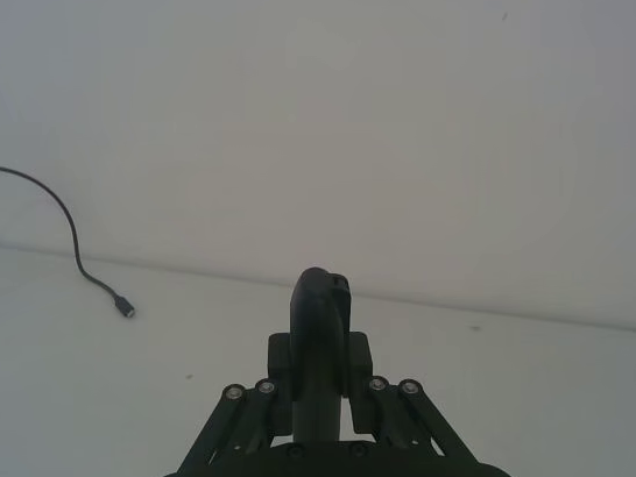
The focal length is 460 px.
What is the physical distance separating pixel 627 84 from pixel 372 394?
441 millimetres

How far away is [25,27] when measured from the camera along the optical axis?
49.1 cm

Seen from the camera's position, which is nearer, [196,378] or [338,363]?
[338,363]

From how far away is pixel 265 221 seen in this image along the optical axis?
561 mm

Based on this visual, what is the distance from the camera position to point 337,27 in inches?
17.64

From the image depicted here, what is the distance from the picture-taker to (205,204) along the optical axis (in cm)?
56.2

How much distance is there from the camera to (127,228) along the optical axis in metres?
0.597

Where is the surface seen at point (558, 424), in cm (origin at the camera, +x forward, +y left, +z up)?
(41.3, -21.7, -16.8)

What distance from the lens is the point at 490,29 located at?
432 millimetres

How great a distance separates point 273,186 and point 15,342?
12.65 inches

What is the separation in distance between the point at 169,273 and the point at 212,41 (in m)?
0.288

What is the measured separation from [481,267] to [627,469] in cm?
23.6

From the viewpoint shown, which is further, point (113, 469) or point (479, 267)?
point (479, 267)

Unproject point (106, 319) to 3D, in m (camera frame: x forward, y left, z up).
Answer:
(0.498, 0.236, -0.090)

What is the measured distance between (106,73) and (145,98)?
1.92 inches

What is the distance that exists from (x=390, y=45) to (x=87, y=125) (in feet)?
1.173

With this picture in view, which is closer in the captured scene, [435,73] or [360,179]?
[435,73]

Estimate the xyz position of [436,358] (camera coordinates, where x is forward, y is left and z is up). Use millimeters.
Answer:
(474, -122, -125)

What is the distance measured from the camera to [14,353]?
1.452 feet

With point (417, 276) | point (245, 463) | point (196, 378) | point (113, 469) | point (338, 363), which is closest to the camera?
point (245, 463)

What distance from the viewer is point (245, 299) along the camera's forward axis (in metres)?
0.550

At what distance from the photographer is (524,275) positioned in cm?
54.0

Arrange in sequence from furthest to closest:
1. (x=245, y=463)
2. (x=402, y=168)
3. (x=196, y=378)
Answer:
(x=402, y=168), (x=196, y=378), (x=245, y=463)
